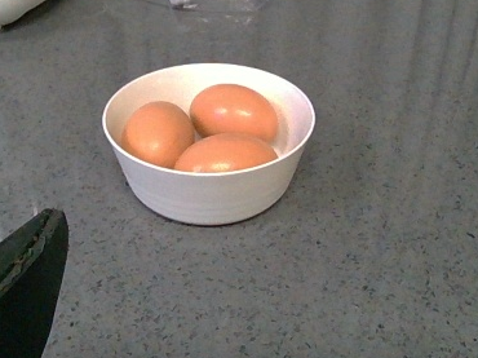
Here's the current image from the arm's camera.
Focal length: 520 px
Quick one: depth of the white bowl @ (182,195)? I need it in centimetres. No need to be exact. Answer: ~25 cm
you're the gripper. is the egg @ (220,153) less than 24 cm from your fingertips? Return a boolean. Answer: true
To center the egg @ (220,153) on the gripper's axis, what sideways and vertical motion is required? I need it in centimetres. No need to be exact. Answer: left 1 cm and down 8 cm
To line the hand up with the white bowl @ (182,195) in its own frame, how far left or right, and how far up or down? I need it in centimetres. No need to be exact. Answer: left 3 cm and down 9 cm
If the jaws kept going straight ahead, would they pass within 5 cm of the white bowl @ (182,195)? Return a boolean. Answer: false
